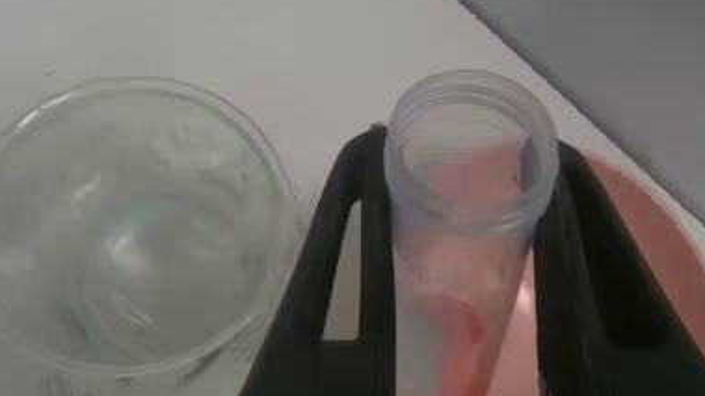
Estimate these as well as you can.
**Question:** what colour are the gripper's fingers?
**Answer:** the gripper's fingers are black.

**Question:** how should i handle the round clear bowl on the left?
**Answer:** lift it gently with a steady grip on its sides, since it could be breakable.

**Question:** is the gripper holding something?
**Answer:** yes, it is

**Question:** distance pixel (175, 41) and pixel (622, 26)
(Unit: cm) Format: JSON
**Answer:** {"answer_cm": 21}

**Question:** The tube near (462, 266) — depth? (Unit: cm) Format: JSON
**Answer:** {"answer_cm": 11}

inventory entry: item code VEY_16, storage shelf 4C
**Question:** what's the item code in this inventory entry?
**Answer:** the item code is VEY_16.

